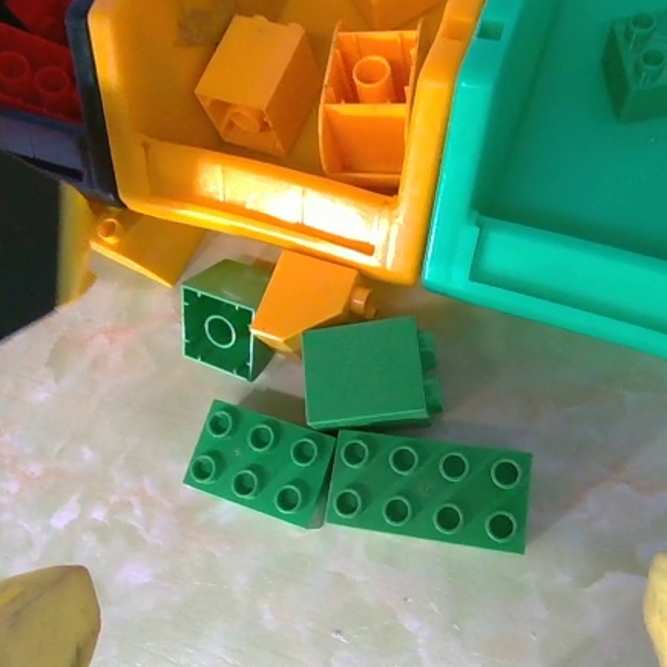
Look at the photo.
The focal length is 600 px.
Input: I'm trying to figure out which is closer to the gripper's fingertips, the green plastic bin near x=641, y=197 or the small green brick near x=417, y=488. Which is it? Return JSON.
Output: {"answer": "small green brick"}
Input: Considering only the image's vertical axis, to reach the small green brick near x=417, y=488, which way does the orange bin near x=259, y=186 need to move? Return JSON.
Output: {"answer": "down"}
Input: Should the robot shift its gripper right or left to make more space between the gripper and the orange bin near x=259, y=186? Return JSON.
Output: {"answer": "right"}
